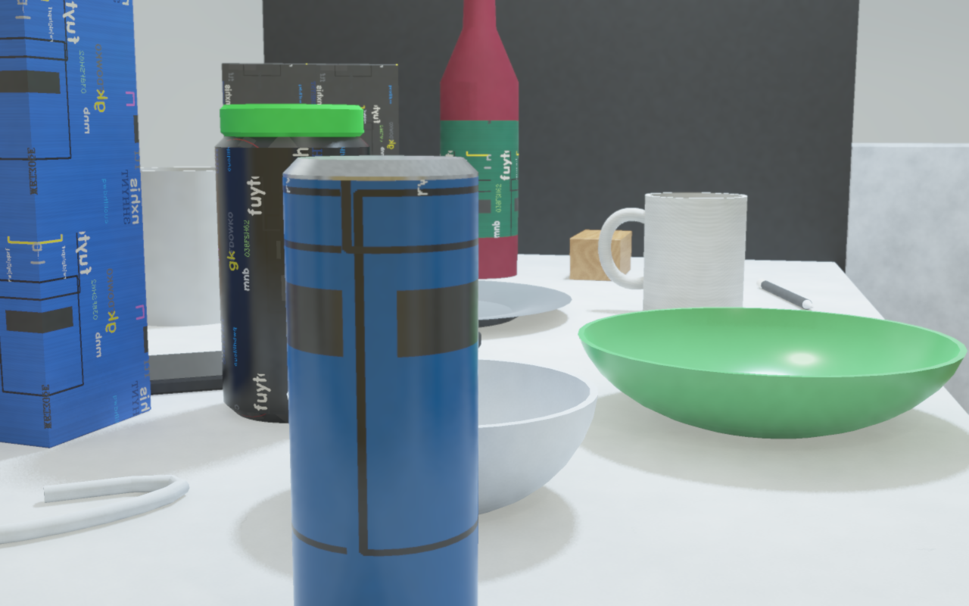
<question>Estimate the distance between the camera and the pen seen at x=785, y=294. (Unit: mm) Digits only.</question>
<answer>931</answer>
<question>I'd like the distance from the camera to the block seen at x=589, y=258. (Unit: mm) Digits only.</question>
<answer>1056</answer>
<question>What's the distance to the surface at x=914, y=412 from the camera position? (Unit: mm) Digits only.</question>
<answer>567</answer>
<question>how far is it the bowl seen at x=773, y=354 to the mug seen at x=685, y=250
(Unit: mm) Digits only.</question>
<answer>217</answer>
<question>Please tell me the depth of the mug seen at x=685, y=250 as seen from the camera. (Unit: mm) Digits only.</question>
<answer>828</answer>
